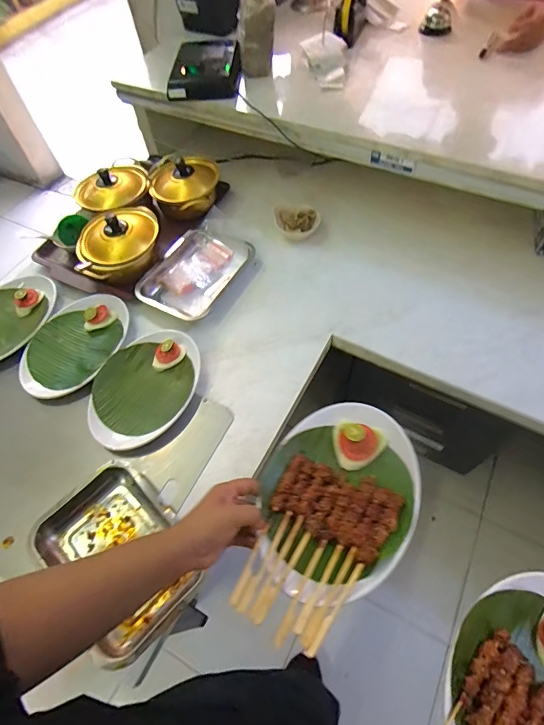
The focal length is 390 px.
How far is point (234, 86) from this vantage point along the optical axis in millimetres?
915

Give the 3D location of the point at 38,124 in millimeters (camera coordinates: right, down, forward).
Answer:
(-1232, -1260, 2080)

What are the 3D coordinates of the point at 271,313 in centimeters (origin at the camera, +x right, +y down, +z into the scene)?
(-0.2, -10.6, 85.8)

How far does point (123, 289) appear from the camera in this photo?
0.873 meters

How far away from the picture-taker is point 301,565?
0.449m

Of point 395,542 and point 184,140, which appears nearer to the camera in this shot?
point 395,542

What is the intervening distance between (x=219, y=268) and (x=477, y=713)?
2.724ft

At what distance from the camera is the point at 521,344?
2.528 feet

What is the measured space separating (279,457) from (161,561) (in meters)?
0.194

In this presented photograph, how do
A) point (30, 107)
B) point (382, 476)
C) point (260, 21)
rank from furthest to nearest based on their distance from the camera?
point (30, 107), point (260, 21), point (382, 476)

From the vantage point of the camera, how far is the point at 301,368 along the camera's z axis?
781 millimetres

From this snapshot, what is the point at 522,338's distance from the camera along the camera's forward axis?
774 millimetres

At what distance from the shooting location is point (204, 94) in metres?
0.889

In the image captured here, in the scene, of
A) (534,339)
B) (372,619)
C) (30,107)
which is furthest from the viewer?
(30,107)

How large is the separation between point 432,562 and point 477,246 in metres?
0.944

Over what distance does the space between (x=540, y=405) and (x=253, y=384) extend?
53.2 cm

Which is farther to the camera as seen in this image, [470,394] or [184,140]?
[184,140]

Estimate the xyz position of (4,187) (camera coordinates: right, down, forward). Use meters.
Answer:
(-1.517, -0.993, 2.234)

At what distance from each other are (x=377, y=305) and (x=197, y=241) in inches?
17.53

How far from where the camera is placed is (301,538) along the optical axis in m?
0.468

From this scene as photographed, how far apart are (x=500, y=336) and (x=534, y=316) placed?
0.079 meters

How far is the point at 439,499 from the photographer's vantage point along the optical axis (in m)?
1.296

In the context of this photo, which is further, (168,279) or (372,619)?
(372,619)
